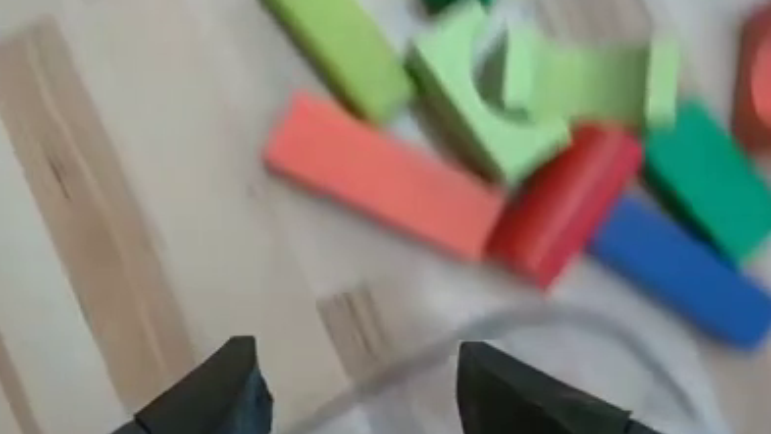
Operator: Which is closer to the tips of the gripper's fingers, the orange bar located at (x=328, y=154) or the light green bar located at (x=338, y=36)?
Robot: the orange bar
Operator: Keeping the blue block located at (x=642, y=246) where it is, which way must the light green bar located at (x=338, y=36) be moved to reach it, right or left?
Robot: right
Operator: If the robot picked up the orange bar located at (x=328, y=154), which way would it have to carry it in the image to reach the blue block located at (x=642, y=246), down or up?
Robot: down
